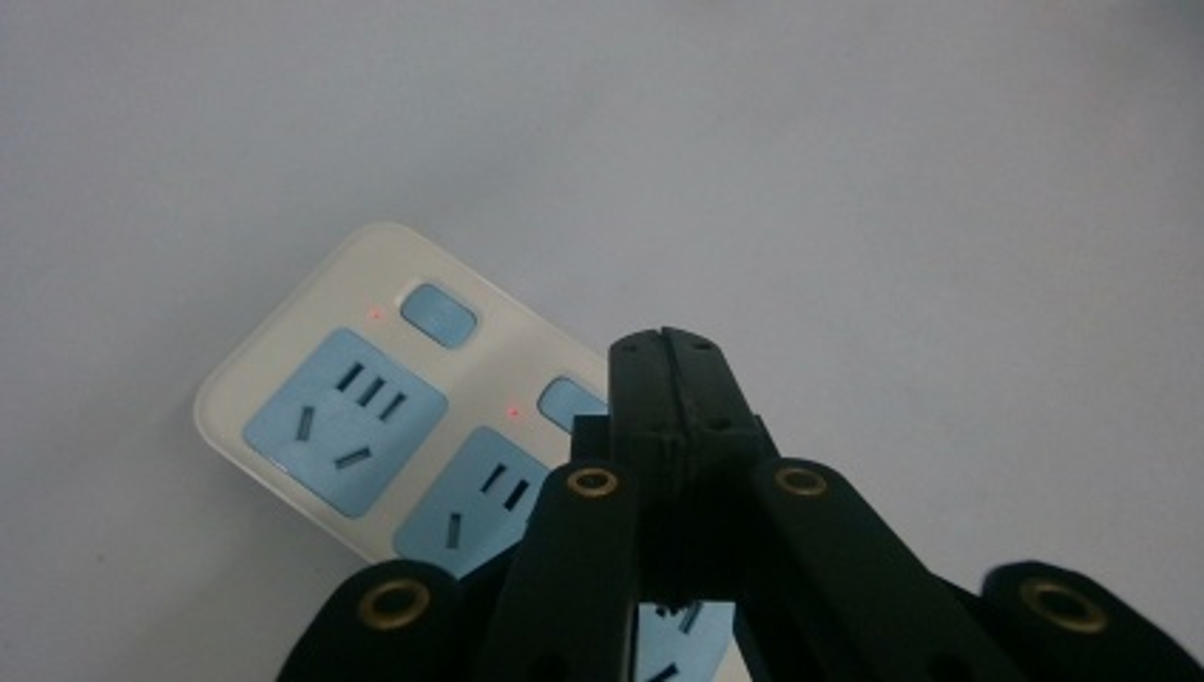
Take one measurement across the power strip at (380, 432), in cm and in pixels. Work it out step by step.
Real size ~ 6.9 cm
Edge pixels: (319, 522), (484, 281)
Size in the image = sqrt((484 - 319)**2 + (522 - 281)**2) = 292 px
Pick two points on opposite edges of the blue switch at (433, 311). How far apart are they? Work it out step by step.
Real size ~ 1.8 cm
Edge pixels: (409, 294), (466, 335)
Size in the image = sqrt((466 - 409)**2 + (335 - 294)**2) = 70 px
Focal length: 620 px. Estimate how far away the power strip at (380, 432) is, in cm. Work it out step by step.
Distance = focal length * real size / size in the image = 620 * 6.9 / 292 = 14.7 cm
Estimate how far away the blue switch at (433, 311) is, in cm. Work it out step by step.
Distance = focal length * real size / size in the image = 620 * 1.8 / 70 = 15.9 cm
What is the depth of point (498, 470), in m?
0.14
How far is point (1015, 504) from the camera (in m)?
0.20
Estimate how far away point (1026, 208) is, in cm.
24.1
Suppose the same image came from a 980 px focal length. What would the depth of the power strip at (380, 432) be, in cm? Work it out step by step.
Distance = focal length * real size / size in the image = 980 * 6.9 / 292 = 23.2 cm
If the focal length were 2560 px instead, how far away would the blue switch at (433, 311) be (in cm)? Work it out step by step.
Distance = focal length * real size / size in the image = 2560 * 1.8 / 70 = 65.8 cm
